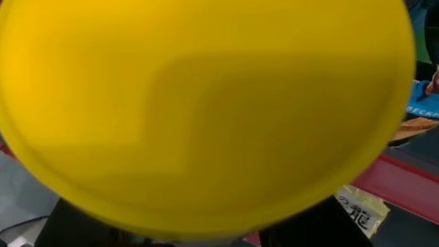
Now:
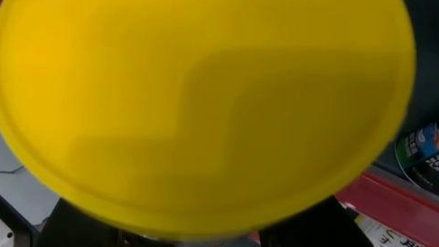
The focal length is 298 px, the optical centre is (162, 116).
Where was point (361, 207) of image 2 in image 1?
hidden
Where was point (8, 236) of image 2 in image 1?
out of view
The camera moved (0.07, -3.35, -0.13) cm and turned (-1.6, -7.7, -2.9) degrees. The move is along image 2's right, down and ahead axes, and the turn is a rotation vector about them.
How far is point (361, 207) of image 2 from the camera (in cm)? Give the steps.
Same point in image 1: hidden, so can't triangulate
Depth: about 24.6 cm
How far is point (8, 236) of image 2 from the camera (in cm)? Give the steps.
Same point in image 1: out of view, so can't triangulate
Depth: about 40.9 cm
